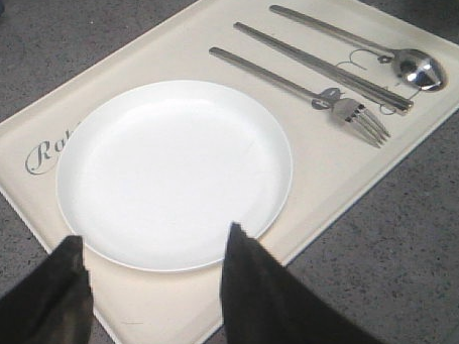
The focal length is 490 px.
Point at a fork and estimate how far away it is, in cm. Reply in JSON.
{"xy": [346, 109], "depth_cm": 41.3}
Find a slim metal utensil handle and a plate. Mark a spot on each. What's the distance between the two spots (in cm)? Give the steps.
Slim metal utensil handle: pixel (371, 91), depth ≈ 42.4 cm
Plate: pixel (178, 159), depth ≈ 40.6 cm
Offset in the image plane ≈ 17.6 cm
Depth offset = 42.4 - 40.6 = 1.8 cm
Total distance = √(offset in the image plane² + depth offset²) = √(17.6² + 1.8²) = 17.7 cm
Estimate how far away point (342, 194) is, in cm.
36.7
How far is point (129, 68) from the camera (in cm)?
49.0
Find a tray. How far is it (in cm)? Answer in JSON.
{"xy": [157, 316], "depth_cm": 33.0}
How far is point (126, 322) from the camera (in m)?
0.330
